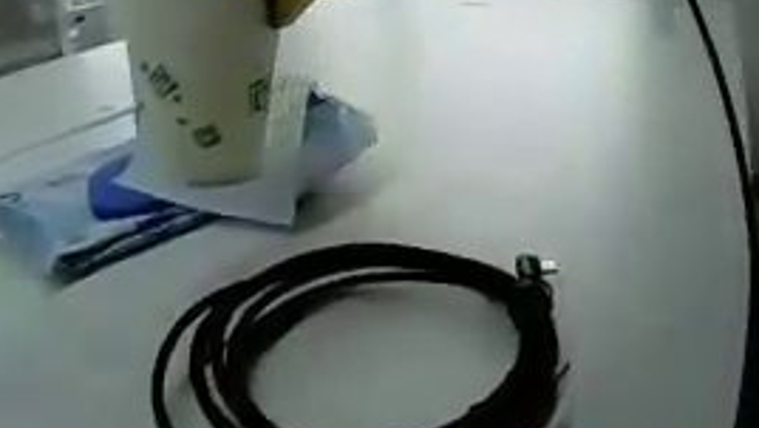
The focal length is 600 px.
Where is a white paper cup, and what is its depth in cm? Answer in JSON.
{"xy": [202, 41], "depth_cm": 21.5}
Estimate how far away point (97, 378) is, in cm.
21.6
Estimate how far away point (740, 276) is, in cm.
22.0
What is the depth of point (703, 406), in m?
0.16
